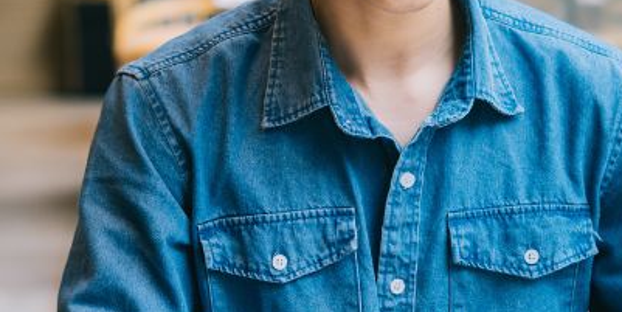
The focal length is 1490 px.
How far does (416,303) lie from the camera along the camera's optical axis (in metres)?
1.29

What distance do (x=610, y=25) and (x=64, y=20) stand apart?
29.9ft

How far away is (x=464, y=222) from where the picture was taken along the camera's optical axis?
4.23ft

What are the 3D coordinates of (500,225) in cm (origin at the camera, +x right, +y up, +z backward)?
(16, -6, -129)

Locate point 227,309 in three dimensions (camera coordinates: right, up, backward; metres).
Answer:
(-0.07, -0.13, -1.30)

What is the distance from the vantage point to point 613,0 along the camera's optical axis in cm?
218

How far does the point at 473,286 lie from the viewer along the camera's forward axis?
1295 millimetres

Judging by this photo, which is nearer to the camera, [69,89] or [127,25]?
[127,25]

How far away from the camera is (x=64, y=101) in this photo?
10.6 m

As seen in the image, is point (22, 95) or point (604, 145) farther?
point (22, 95)

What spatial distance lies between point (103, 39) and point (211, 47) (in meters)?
9.46

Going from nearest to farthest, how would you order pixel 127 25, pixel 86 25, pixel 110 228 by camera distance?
pixel 110 228
pixel 127 25
pixel 86 25

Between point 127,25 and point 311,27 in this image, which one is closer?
point 311,27

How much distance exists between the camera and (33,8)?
1105cm

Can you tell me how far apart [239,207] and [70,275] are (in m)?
0.15

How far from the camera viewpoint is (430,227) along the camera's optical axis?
4.24ft

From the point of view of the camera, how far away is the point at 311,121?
129 centimetres

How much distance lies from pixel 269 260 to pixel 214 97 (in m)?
0.15

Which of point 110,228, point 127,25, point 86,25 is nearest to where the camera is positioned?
point 110,228

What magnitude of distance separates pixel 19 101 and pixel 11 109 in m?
0.47

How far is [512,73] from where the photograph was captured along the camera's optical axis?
1.32 metres

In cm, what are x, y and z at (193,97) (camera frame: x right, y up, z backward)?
(-10, 5, -129)

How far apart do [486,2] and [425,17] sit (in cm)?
7
